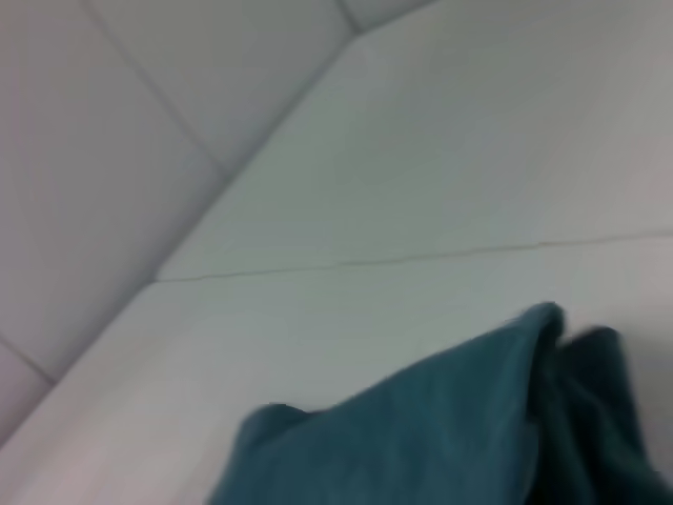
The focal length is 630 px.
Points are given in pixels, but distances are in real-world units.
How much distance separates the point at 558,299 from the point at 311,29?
0.853 m

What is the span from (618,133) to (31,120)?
0.694m

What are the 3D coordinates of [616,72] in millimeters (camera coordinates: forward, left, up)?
(558, -238, 159)

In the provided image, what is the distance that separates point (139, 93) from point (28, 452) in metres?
0.500

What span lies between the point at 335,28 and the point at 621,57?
26.59 inches

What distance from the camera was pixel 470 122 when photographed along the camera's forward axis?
25.70 inches

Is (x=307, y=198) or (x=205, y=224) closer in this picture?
(x=307, y=198)

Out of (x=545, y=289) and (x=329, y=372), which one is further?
(x=329, y=372)

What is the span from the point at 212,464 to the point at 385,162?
37.1 cm

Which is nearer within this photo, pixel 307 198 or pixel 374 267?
pixel 374 267

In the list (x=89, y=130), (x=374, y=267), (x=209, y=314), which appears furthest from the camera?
(x=89, y=130)

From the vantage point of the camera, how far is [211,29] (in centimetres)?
99.3

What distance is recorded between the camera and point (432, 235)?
0.539m

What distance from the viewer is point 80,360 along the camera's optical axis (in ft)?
2.671

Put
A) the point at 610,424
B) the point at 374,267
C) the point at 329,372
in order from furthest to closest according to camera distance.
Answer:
the point at 374,267 > the point at 329,372 > the point at 610,424

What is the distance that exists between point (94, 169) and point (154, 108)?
13.0 centimetres

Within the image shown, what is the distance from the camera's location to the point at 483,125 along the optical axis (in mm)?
631

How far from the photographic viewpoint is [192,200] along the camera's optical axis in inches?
38.43

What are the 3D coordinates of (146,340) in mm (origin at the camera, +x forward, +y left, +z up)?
(739, 226, -98)

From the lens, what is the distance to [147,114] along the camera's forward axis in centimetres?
92.5

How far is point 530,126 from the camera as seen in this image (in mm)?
575

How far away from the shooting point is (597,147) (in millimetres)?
493

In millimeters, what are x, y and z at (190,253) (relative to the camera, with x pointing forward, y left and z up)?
(869, 206, 3)
